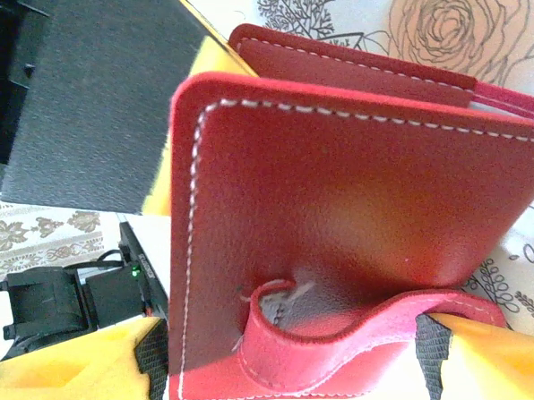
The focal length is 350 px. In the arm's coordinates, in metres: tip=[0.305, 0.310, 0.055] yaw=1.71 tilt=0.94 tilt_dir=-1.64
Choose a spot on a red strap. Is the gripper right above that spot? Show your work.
Red strap: at (288, 363)
Where the gripper would land: (293, 331)
Offset right in the image ≈ 0.011 m
Offset up in the image ≈ 0.002 m
Image right, in the arm's axes = (cos(yaw), sin(yaw)) = (cos(1.71), sin(1.71)) = (-0.139, 0.990)
Image up, in the arm's axes = (-sin(yaw), cos(yaw)) = (-0.990, -0.139)
Move = offset right × image right + offset up × image up = 0.011 × (-0.139, 0.990) + 0.002 × (-0.990, -0.139) = (-0.004, 0.011) m
New position = tip + move = (0.305, 0.310) + (-0.004, 0.011) = (0.301, 0.321) m
Distance to move = √((-0.004)² + 0.011²) = 0.012 m
Lined up (within 0.02 m)? 0.012 < 0.02, so yes
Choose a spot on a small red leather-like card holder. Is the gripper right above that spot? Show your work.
Small red leather-like card holder: at (347, 181)
Where the gripper would land: (293, 331)
Offset right in the image ≈ 0.023 m
Offset up in the image ≈ 0.045 m
Image right, in the arm's axes = (cos(yaw), sin(yaw)) = (cos(1.71), sin(1.71)) = (-0.139, 0.990)
Image up, in the arm's axes = (-sin(yaw), cos(yaw)) = (-0.990, -0.139)
Move = offset right × image right + offset up × image up = 0.023 × (-0.139, 0.990) + 0.045 × (-0.990, -0.139) = (-0.048, 0.017) m
New position = tip + move = (0.305, 0.310) + (-0.048, 0.017) = (0.257, 0.327) m
Distance to move = √((-0.048)² + 0.017²) = 0.051 m
Lined up (within 0.02 m)? 0.051 ≥ 0.02, so no
